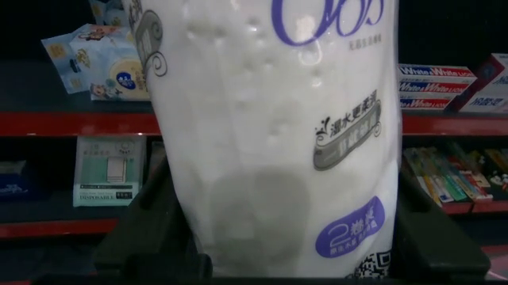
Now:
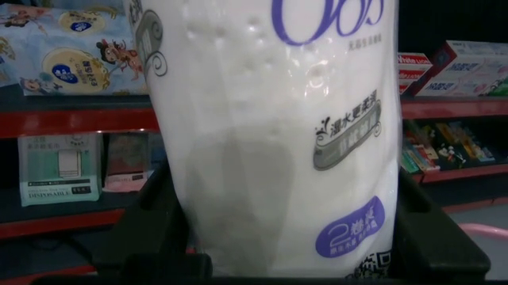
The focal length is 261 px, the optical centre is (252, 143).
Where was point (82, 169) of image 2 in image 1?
[126, 176]
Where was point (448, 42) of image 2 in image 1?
[493, 55]
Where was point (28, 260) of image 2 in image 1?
[71, 261]
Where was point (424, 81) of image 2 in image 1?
[468, 96]
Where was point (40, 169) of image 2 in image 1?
[92, 174]
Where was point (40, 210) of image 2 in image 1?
[88, 212]
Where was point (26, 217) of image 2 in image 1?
[76, 217]
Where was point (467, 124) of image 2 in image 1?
out of view
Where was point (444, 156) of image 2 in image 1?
[498, 184]
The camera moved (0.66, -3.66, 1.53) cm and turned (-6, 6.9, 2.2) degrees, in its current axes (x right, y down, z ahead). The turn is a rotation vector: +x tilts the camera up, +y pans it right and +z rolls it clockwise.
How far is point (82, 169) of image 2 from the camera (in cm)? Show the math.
Same point in image 1: (126, 176)
Lens distortion: small
Corrected for the turn = (126, 176) rotated by (6, -6.9, -2.2) degrees = (87, 155)
Parallax in y = 155 - 169 = -14 px
Pixels from centre = 155 - 143 = 12 px
Depth = (focal length · move down - pixels from centre · move ahead) / parallax = (261 · (-3.66) - 12 · 1.53) / (-14) = (-955.26 - 18.36) / (-14) = -973.62 / (-14) = 69.5 cm
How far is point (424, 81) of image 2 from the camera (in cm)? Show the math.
Same point in image 1: (468, 96)
Lens distortion: small
Corrected for the turn = (468, 96) rotated by (6, -6.9, -2.2) degrees = (422, 65)
Parallax in y = 65 - 81 = -16 px
Pixels from centre = 65 - 143 = -78 px
Depth = (focal length · move down - pixels from centre · move ahead) / parallax = (261 · (-3.66) - (-78) · 1.53) / (-16) = (-955.26 - (-119.34)) / (-16) = -835.92 / (-16) = 52.2 cm
